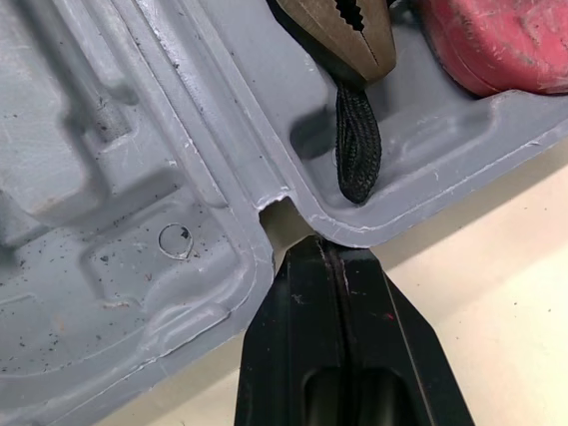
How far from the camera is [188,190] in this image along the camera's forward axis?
0.091 metres

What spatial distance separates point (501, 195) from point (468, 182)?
2.7 centimetres

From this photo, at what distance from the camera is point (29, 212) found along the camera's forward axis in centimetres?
8.6

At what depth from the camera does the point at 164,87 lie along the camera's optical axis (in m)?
0.082

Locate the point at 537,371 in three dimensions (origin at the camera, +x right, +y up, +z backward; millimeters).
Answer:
(75, -47, -112)

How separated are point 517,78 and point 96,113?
96mm

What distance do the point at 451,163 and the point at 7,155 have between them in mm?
100

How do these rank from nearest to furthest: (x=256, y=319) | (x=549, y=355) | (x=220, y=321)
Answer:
(x=256, y=319) → (x=220, y=321) → (x=549, y=355)

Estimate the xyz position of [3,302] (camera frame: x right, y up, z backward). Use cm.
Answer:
(-6.4, -2.0, -8.8)

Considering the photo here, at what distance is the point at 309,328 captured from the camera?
0.203 ft

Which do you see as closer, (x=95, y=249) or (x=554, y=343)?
(x=95, y=249)

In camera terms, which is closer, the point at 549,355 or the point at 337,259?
the point at 337,259

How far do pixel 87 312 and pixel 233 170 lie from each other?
0.159 feet

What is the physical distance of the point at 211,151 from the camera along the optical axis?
0.270 feet

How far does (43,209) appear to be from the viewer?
0.087 metres

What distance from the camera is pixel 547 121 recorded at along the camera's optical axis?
0.090 m

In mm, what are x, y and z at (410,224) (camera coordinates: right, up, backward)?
(29, -3, -88)

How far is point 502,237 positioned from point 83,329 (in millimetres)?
114

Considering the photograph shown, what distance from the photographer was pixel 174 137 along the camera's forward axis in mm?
81

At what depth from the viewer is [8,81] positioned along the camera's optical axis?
86 mm

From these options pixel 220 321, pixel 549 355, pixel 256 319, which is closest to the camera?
pixel 256 319

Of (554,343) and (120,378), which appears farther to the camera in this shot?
(554,343)
